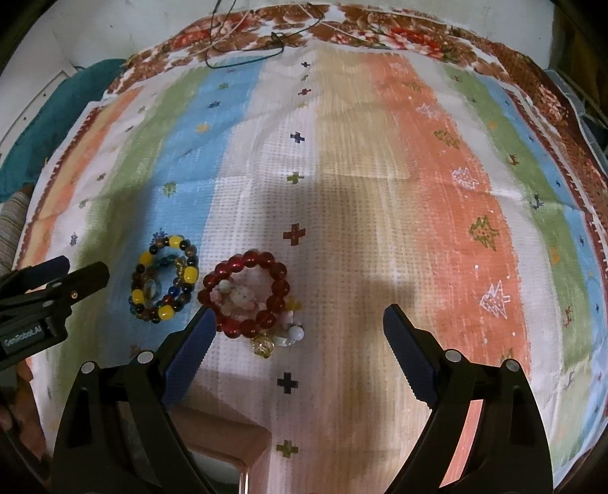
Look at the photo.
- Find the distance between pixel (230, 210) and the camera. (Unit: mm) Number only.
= 207
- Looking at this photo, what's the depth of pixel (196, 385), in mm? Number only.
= 147
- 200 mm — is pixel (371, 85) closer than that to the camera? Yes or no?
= no
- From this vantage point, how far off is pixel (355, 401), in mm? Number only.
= 135
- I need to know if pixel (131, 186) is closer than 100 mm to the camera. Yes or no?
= no
